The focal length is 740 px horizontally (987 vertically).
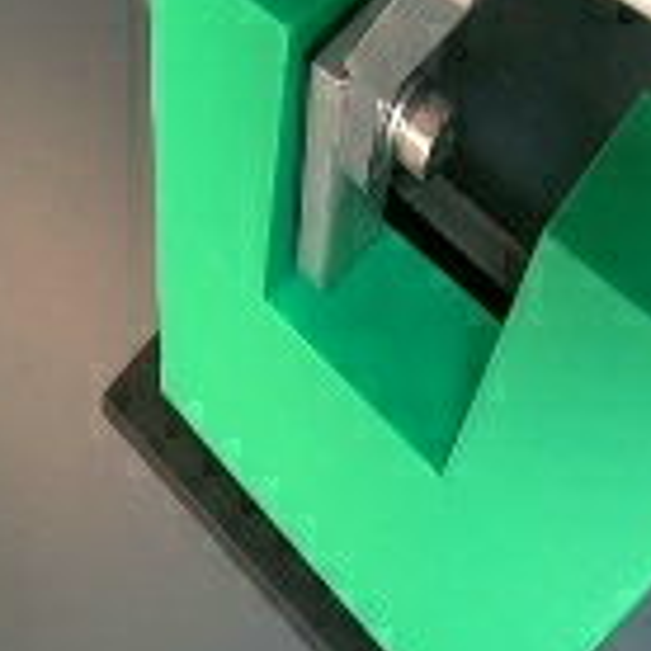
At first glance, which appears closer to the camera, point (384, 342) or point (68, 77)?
point (384, 342)

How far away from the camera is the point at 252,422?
0.531 ft

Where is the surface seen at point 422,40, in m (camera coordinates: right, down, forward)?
(0.013, -0.030, 0.107)

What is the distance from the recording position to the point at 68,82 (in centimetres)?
22.6

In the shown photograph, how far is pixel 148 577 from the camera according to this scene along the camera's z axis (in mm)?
232

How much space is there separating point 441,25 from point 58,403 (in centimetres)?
17.4

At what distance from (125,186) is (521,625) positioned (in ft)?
0.491

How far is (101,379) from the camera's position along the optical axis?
23.1cm

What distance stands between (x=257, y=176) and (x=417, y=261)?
0.038m

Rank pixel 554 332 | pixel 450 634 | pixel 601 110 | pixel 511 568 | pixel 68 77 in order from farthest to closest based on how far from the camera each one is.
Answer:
pixel 68 77 > pixel 601 110 > pixel 450 634 > pixel 511 568 > pixel 554 332

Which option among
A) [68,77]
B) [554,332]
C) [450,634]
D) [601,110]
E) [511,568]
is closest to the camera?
[554,332]

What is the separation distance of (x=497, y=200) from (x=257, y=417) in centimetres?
7.8

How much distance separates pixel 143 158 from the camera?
8.68 inches

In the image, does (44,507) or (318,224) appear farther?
(44,507)

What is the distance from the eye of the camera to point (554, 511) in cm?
11.4

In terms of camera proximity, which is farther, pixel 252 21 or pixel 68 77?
pixel 68 77

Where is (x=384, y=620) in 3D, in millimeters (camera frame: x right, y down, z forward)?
(12, 48, 163)

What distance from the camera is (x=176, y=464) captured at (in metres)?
0.185

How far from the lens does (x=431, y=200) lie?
0.490 ft

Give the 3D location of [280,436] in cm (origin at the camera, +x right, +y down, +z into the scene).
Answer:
(-1.0, 1.8, 15.7)

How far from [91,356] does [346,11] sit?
14.8 centimetres

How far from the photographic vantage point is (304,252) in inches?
5.44

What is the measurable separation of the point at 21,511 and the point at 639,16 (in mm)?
215
